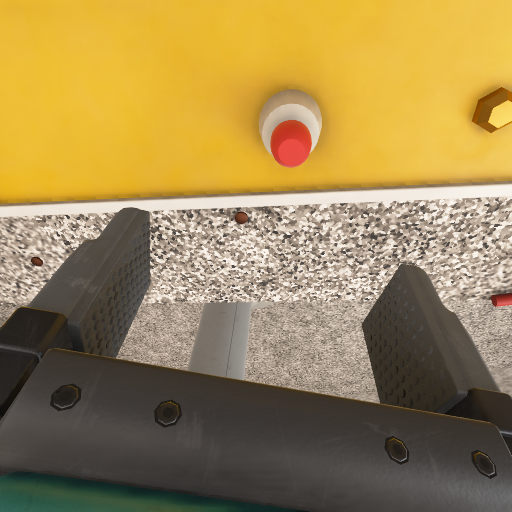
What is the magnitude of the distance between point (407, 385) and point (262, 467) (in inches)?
2.68

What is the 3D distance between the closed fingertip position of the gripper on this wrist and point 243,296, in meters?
0.349

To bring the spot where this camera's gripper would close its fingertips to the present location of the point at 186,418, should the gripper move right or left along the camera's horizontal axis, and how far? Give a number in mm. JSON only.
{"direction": "left", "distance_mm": 17}

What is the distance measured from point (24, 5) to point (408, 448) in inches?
13.37

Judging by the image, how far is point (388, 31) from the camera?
22.8 cm

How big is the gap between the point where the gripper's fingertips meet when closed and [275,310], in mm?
1451

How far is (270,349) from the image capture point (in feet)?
5.760

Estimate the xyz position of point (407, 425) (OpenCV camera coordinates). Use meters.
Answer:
(0.031, 0.034, 0.065)

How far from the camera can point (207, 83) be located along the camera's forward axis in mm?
257

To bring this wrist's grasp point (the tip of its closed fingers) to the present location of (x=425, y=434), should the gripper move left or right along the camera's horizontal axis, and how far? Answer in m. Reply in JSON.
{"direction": "right", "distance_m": 0.029}

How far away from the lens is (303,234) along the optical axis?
399 mm

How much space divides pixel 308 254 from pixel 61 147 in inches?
11.53

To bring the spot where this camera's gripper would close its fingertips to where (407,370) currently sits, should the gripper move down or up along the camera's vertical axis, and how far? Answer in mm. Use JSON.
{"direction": "down", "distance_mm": 30}

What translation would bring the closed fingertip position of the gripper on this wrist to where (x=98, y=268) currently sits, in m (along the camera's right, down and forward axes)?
(-0.048, -0.004, -0.042)

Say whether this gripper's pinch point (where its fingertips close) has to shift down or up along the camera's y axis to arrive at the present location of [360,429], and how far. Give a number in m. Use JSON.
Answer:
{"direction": "down", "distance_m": 0.026}

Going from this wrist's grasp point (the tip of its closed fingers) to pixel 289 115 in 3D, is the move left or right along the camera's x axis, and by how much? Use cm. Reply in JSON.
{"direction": "right", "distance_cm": 2.0}

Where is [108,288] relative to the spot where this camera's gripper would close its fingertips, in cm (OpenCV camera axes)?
(-4.6, 0.2, -4.2)

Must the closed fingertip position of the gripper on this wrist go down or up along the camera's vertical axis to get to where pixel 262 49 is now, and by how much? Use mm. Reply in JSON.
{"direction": "up", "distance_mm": 161}

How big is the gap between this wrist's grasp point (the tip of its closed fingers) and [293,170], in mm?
190

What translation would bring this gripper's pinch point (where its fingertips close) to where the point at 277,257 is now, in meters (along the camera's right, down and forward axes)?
(0.023, -0.005, 0.294)
